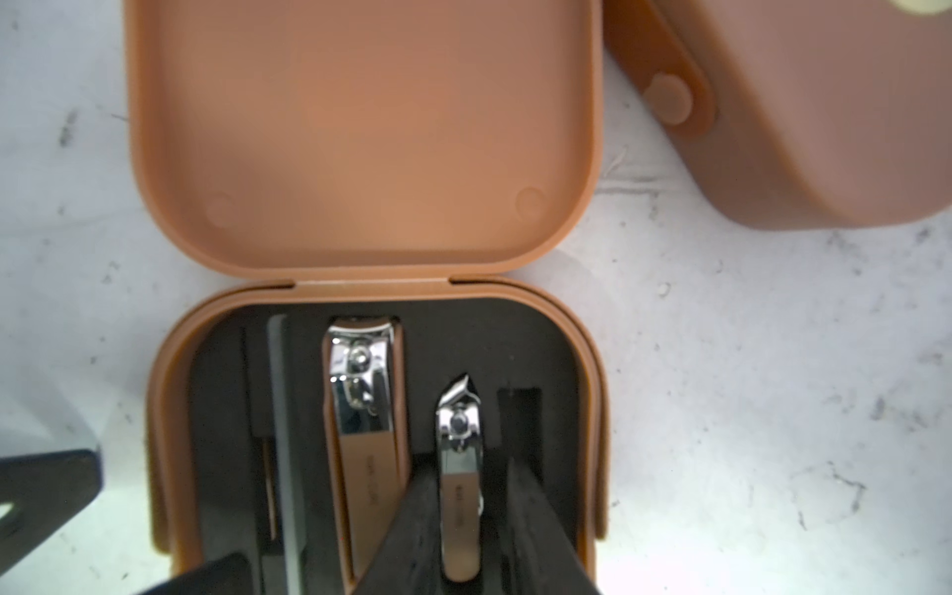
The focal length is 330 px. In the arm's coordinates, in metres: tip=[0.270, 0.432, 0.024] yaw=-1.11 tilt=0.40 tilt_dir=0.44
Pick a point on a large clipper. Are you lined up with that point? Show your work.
Large clipper: at (366, 427)
Spot straight below the gripper: (472, 482)
Gap right in the picture ≈ -0.025 m
Gap up in the picture ≈ 0.021 m
Picture right, in the arm's axes = (cos(yaw), sin(yaw)) = (cos(-1.11), sin(-1.11)) = (0.445, -0.896)
Picture up, in the arm's axes = (-sin(yaw), cos(yaw)) = (0.896, 0.445)
Move = gap right × picture right + gap up × picture up = -0.025 × (0.445, -0.896) + 0.021 × (0.896, 0.445) = (0.008, 0.032) m
Goal = tip + move = (0.270, 0.432) + (0.008, 0.032) = (0.278, 0.464) m
Length of the move = √(0.008² + 0.032²) = 0.033 m
Lined up (within 0.02 m)? 0.033 ≥ 0.02, so no
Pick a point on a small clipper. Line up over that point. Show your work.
Small clipper: at (459, 484)
Spot straight below the gripper: (472, 482)
Gap right in the picture ≈ -0.003 m
Gap up in the picture ≈ 0.005 m
Picture right, in the arm's axes = (cos(yaw), sin(yaw)) = (cos(-1.11), sin(-1.11)) = (0.445, -0.896)
Picture up, in the arm's axes = (-sin(yaw), cos(yaw)) = (0.896, 0.445)
Move = gap right × picture right + gap up × picture up = -0.003 × (0.445, -0.896) + 0.005 × (0.896, 0.445) = (0.003, 0.005) m
Goal = tip + move = (0.270, 0.432) + (0.003, 0.005) = (0.273, 0.437) m
Length of the move = √(0.003² + 0.005²) = 0.006 m
Lined up before moving (within 0.02 m)? 0.006 < 0.02, so yes
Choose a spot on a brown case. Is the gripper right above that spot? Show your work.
Brown case: at (360, 129)
Spot straight below the gripper: (472, 482)
Gap right in the picture ≈ -0.029 m
Gap up in the picture ≈ 0.089 m
Picture right, in the arm's axes = (cos(yaw), sin(yaw)) = (cos(-1.11), sin(-1.11)) = (0.445, -0.896)
Picture up, in the arm's axes = (-sin(yaw), cos(yaw)) = (0.896, 0.445)
Move = gap right × picture right + gap up × picture up = -0.029 × (0.445, -0.896) + 0.089 × (0.896, 0.445) = (0.067, 0.066) m
Goal = tip + move = (0.270, 0.432) + (0.067, 0.066) = (0.337, 0.498) m
Length of the move = √(0.067² + 0.066²) = 0.094 m
Lined up (within 0.02 m)? 0.094 ≥ 0.02, so no
